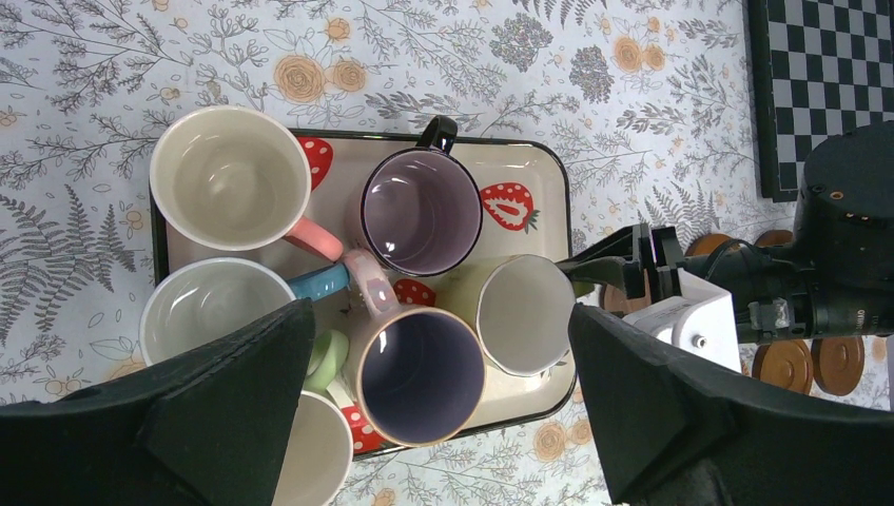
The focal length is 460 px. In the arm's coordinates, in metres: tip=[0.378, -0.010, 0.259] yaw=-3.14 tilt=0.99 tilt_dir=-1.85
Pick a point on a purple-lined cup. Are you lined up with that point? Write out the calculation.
Purple-lined cup: pixel (414, 218)
Where the gripper would land if lowered vertically: (331, 295)
Gap right in the picture ~ 0.068 m
Gap up in the picture ~ 0.067 m
Picture right, in the arm's axes = (cos(yaw), sin(yaw)) = (cos(-3.14), sin(-3.14)) = (-1.000, -0.002)
Picture up, in the arm's axes = (-sin(yaw), cos(yaw)) = (0.002, -1.000)
Move = gap right * picture right + gap up * picture up = 0.068 * (-1.000, -0.002) + 0.067 * (0.002, -1.000) = (-0.068, -0.067) m
New position = tip + move = (0.378, -0.010) + (-0.068, -0.067) = (0.310, -0.077) m
Distance to move = sqrt((-0.068)**2 + (-0.067)**2) = 0.095 m
Lined up (within 0.02 m)? 0.095 >= 0.02, so no
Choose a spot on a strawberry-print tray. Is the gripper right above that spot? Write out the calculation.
Strawberry-print tray: pixel (526, 227)
Where the gripper would land if lowered vertically: (331, 295)
Gap right in the picture ~ 0.185 m
Gap up in the picture ~ 0.067 m
Picture right, in the arm's axes = (cos(yaw), sin(yaw)) = (cos(-3.14), sin(-3.14)) = (-1.000, -0.002)
Picture up, in the arm's axes = (-sin(yaw), cos(yaw)) = (0.002, -1.000)
Move = gap right * picture right + gap up * picture up = 0.185 * (-1.000, -0.002) + 0.067 * (0.002, -1.000) = (-0.185, -0.067) m
New position = tip + move = (0.378, -0.010) + (-0.185, -0.067) = (0.193, -0.077) m
Distance to move = sqrt((-0.185)**2 + (-0.067)**2) = 0.197 m
Lined up (within 0.02 m)? 0.197 >= 0.02, so no
